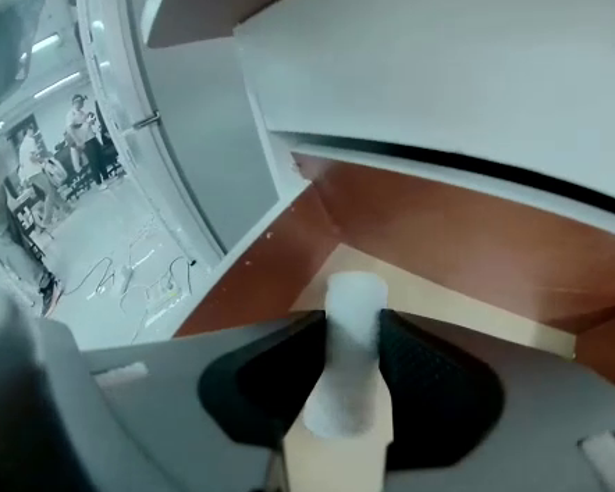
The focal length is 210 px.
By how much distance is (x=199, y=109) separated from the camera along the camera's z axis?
0.381 m

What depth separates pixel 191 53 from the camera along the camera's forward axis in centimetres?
31.1

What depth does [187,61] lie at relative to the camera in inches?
12.42

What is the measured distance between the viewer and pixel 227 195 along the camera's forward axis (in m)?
0.513

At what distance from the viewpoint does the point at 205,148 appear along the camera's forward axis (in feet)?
1.403

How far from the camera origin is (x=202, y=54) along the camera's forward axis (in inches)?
12.87

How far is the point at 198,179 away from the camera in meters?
0.443
